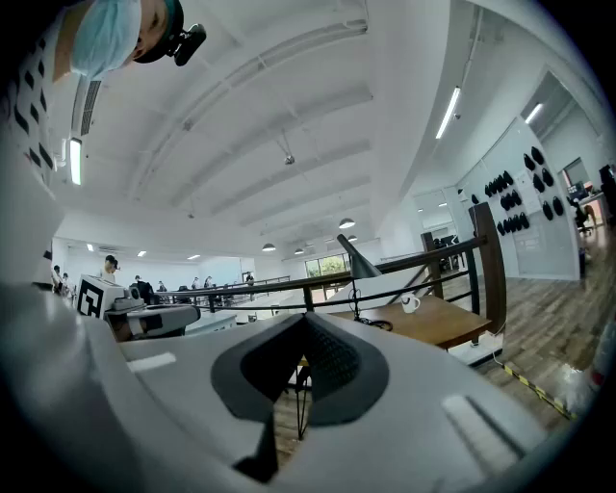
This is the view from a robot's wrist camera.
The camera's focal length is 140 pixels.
- farther from lens, the spot at pixel (360, 140) or the spot at pixel (345, 277): The spot at pixel (360, 140)
- which nearer the spot at pixel (244, 167) or the spot at pixel (298, 236): The spot at pixel (244, 167)
- 3D dist the spot at pixel (393, 142) to the spot at pixel (190, 154): 13.2 ft
